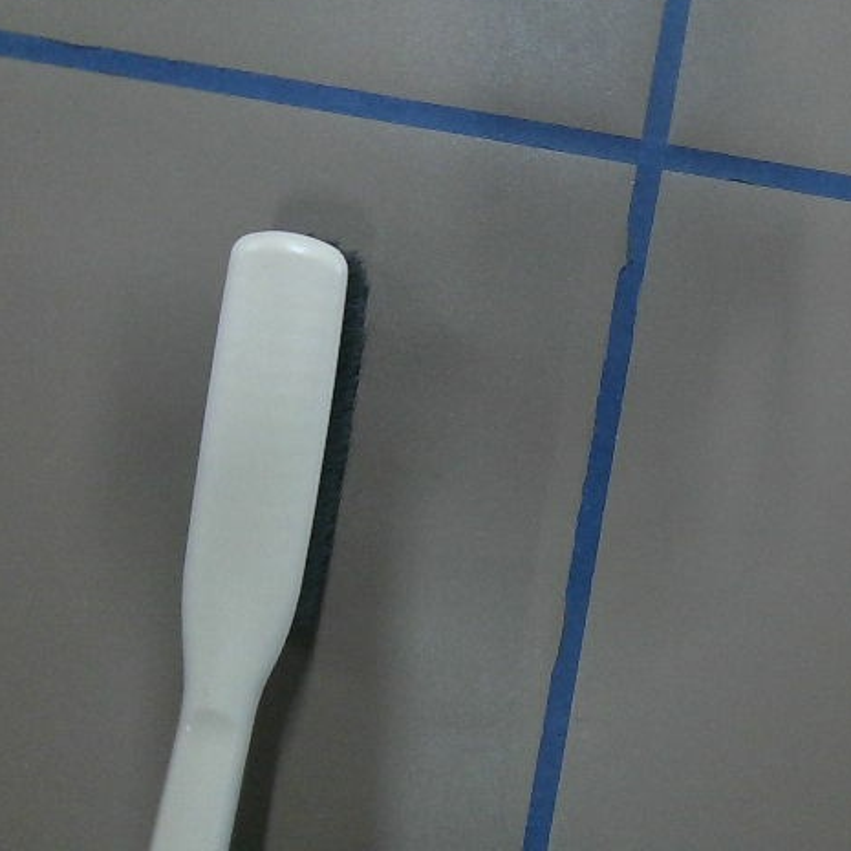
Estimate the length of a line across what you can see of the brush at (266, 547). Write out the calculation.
Physical size: about 5.5 cm
Opposite edges: (189, 536), (328, 556)
Size in pixels = sqrt((328 - 189)^2 + (556 - 536)^2) = 140 px
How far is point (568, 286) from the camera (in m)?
0.331
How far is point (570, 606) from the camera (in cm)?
33.5
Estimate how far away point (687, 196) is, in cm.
33.1
